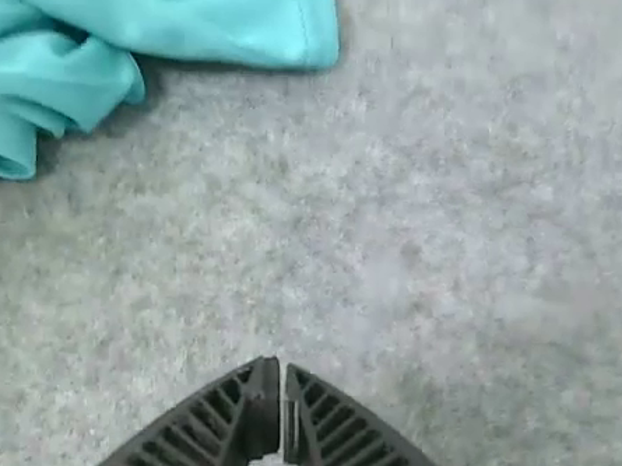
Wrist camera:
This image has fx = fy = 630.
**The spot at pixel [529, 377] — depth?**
0.232 metres

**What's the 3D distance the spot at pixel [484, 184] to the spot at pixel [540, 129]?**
0.043 metres

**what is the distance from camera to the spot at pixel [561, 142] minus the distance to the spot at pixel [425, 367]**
0.056 metres

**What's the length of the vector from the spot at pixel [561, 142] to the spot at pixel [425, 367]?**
0.128 metres

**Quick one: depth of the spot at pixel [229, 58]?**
0.282 metres

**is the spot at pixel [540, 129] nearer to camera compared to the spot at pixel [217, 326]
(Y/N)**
N

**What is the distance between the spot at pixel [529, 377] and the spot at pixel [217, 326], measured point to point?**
0.118 metres

